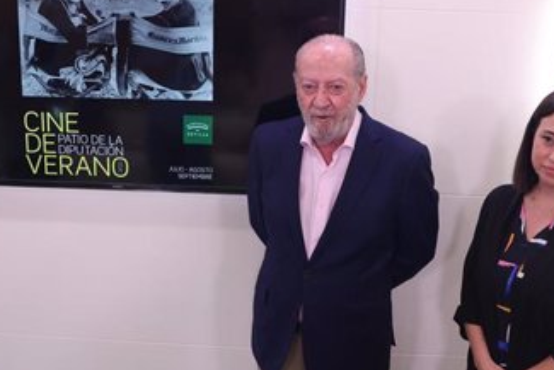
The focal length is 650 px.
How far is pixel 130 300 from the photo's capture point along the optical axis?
255 cm

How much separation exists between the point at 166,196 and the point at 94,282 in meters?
0.46

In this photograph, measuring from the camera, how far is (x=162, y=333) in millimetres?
2586

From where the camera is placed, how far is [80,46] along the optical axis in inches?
88.3

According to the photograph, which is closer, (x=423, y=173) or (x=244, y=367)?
(x=423, y=173)

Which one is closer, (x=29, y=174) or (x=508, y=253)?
(x=508, y=253)

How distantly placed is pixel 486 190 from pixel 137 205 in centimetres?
129

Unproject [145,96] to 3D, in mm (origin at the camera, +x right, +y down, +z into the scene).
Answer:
(-465, -314, 2286)

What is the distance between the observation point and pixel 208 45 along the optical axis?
2235 mm

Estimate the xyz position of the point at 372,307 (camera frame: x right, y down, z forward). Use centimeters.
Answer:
(29, 37, 203)

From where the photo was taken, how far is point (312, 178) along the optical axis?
6.67 ft

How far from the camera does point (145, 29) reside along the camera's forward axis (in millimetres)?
2222

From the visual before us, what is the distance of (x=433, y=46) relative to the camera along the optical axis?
2.29 metres

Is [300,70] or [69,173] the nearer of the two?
[300,70]

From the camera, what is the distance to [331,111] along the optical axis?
1882 millimetres

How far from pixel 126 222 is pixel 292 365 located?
0.83 metres

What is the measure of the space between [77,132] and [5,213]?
48 centimetres

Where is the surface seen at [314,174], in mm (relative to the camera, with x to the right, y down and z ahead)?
(114, -33, 2031)

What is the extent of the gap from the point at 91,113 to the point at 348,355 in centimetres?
121

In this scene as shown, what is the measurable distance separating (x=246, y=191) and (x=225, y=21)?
0.61 m

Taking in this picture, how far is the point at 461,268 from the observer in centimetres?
251
